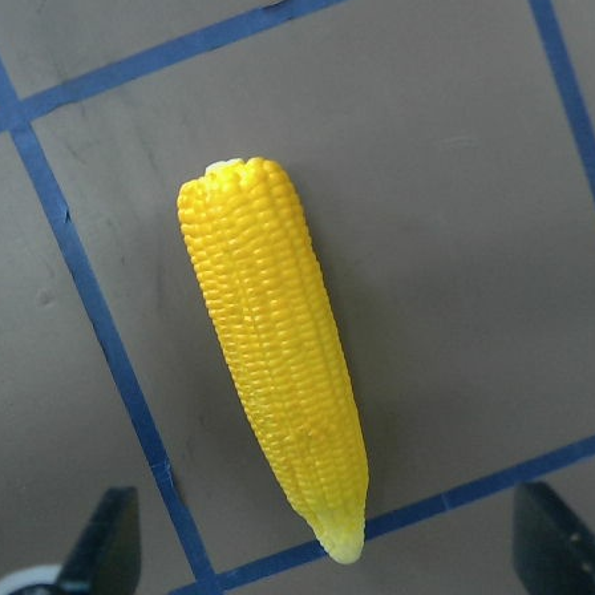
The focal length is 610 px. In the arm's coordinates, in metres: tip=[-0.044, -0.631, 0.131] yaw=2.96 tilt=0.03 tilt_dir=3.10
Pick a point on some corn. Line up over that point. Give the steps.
Corn: at (241, 217)
Spot straight below the gripper: (297, 402)
Error right in the picture ≈ -0.022 m
Error up in the picture ≈ 0.073 m
Picture right, in the arm's axes = (cos(yaw), sin(yaw)) = (cos(2.96), sin(2.96)) = (-0.984, 0.181)
Picture up, in the arm's axes = (-sin(yaw), cos(yaw)) = (-0.181, -0.984)
Move = error right · picture right + error up · picture up = -0.022 · (-0.984, 0.181) + 0.073 · (-0.181, -0.984) = (0.008, -0.076) m
Target = tip + move = (-0.044, -0.631) + (0.008, -0.076) = (-0.036, -0.707) m
Length of the move = √(0.008² + (-0.076)²) = 0.076 m
Lined up to begin with (within 0.02 m)? 0.076 ≥ 0.02, so no
